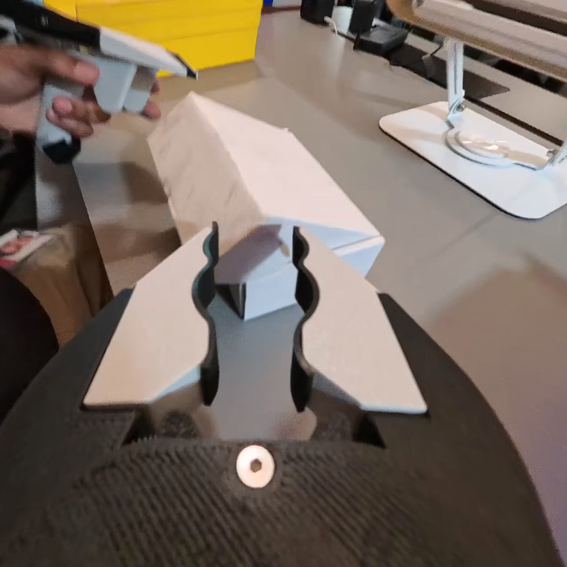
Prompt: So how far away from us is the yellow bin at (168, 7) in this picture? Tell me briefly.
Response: Estimated at 36.7 cm.

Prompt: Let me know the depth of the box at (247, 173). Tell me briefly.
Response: Roughly 17.1 cm from the viewpoint.

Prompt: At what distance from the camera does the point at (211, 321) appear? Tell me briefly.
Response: About 8.1 cm.

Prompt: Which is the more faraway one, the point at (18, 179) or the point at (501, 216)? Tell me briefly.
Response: The point at (18, 179) is deeper.

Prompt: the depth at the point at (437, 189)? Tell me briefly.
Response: It's roughly 35.4 cm from the lens.

